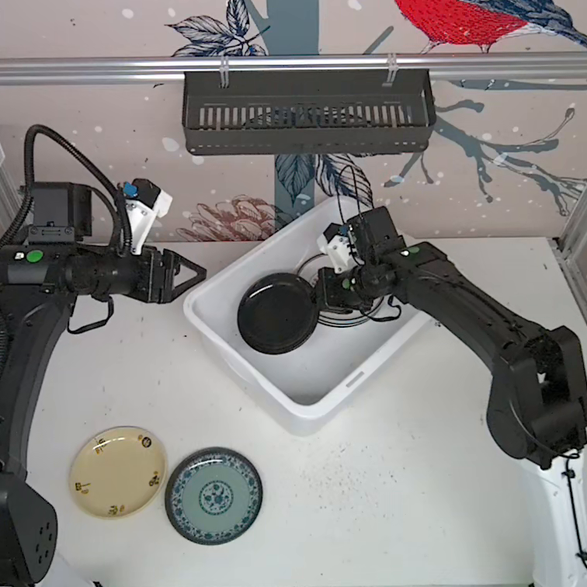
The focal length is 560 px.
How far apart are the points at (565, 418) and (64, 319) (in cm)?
53.0
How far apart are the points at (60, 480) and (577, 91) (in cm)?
109.8
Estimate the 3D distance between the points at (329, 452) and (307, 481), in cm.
6.4
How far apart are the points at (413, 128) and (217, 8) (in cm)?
37.2
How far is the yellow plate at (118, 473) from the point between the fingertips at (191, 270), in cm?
37.0
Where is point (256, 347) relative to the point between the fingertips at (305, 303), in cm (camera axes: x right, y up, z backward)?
-8.5, -7.5, 1.0
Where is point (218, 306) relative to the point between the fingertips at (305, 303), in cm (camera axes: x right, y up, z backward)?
-15.3, -0.4, -1.5
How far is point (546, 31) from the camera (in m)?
0.923
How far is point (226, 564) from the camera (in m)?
0.832
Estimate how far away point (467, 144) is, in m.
1.095
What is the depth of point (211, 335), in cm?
91.2
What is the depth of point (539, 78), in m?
0.984
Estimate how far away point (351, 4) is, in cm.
90.2
